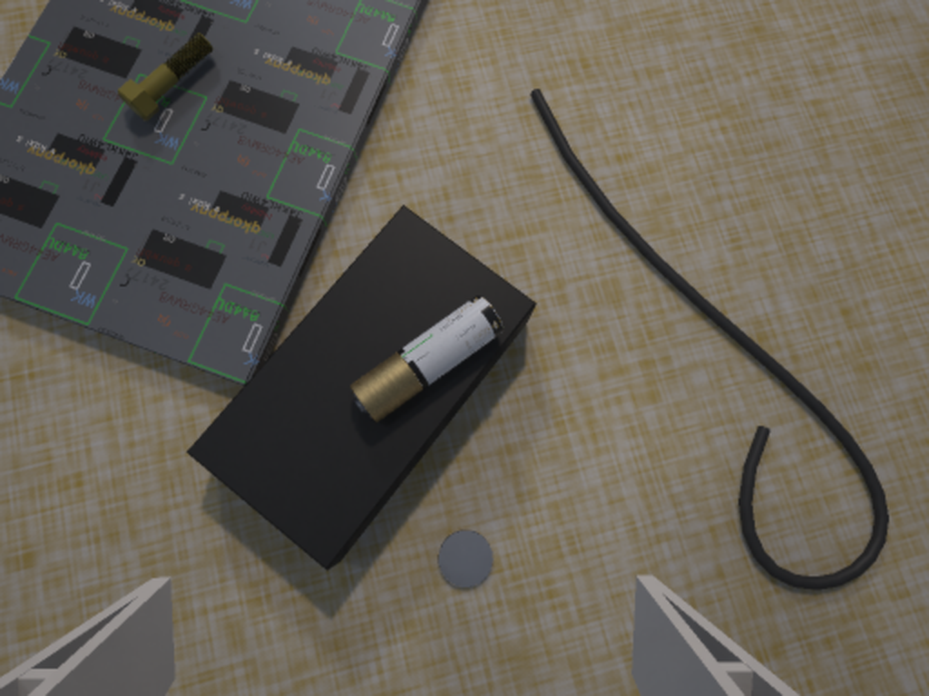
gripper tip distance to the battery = 9.5cm
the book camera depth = 23.4cm
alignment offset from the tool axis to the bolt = 9.8cm left / 13.3cm up
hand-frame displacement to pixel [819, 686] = 13.2cm right / 7.9cm down / 9.2cm forward
